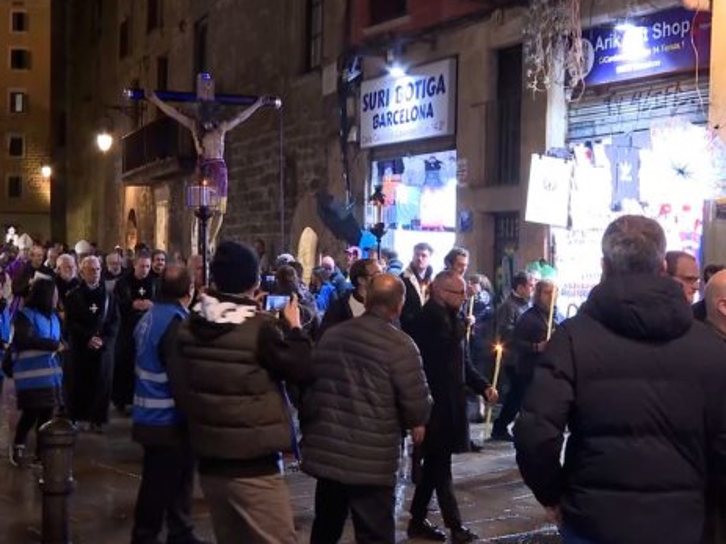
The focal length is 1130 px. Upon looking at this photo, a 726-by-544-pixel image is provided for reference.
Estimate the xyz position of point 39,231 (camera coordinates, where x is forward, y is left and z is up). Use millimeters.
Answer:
(61065, 17659, 2232)

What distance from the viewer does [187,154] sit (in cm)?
2648

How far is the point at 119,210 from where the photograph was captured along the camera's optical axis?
36282 millimetres

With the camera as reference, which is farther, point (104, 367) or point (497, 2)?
point (497, 2)

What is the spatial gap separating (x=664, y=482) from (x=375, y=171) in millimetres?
14732

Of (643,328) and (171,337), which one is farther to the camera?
(171,337)

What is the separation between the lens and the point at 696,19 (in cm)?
1207

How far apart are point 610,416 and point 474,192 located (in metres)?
11.9

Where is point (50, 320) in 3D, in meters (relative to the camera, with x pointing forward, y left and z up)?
(9.20, 2.57, -0.40)

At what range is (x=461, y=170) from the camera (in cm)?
1554

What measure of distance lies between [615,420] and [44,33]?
61467 millimetres

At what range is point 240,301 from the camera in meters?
4.98

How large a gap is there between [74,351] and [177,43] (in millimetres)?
19548

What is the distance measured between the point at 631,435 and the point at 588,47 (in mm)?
10749

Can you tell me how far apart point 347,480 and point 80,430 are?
6698 mm

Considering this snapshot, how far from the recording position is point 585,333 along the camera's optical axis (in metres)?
3.46

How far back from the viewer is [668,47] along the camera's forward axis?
12511 millimetres

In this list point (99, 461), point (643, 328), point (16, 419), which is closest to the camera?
point (643, 328)

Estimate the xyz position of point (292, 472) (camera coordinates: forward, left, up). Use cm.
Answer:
(943, 59, -168)

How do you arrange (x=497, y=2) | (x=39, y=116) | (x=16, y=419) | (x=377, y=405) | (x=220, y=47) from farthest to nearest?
(x=39, y=116), (x=220, y=47), (x=497, y=2), (x=16, y=419), (x=377, y=405)

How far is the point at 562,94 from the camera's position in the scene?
13.9 m

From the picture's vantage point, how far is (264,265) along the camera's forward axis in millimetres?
21649

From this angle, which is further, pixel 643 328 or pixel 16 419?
pixel 16 419
